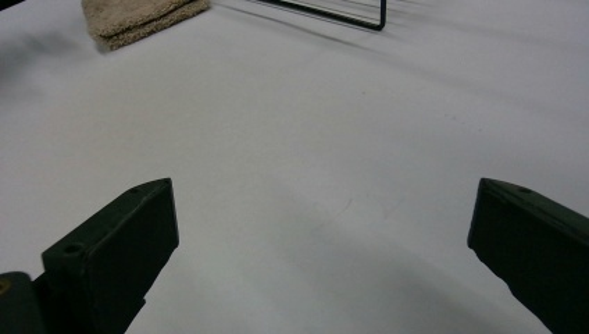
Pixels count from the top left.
**Question:** Quick one: depth of the towel near [142, 16]?
**Answer:** 30.7 cm.

**Question:** Tell me how far into the scene the point at [460, 316] sits, measured from the camera.
**Answer:** 11.4 cm.

**Question:** The point at [424, 194] is how far from the camera?
**Answer:** 14.7 cm.

**Question:** What's the depth to the point at [372, 235]?
**Answer:** 13.9 cm.

**Question:** Give me the range from the camera to the point at [295, 247].
**Answer:** 14.3 cm.

